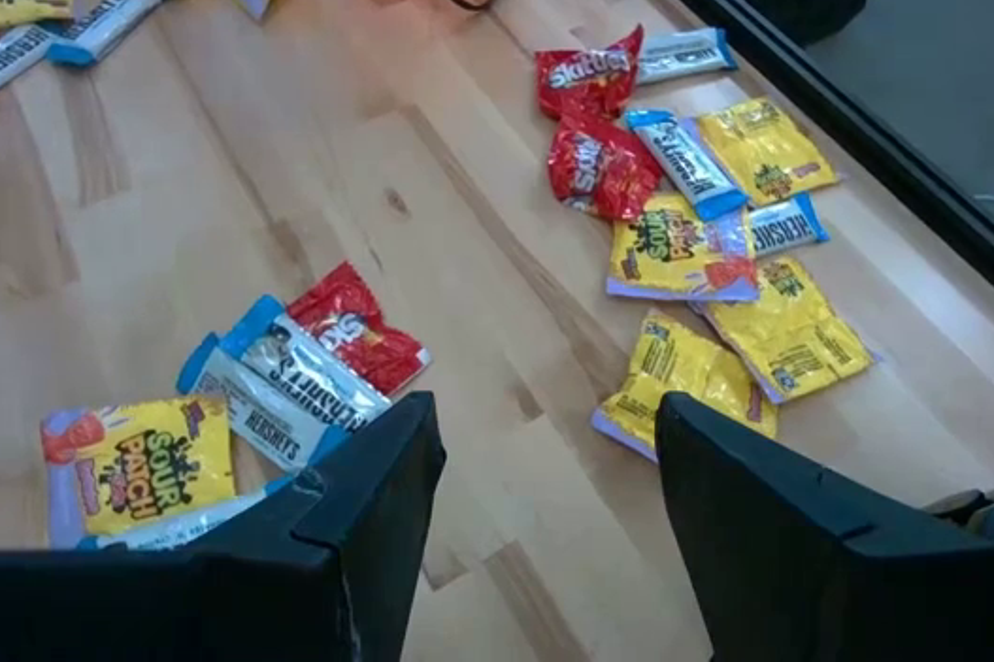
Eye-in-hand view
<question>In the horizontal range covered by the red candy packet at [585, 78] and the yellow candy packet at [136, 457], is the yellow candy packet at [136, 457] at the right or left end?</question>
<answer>left</answer>
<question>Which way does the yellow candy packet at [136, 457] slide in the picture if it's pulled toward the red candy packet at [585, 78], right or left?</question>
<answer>right</answer>
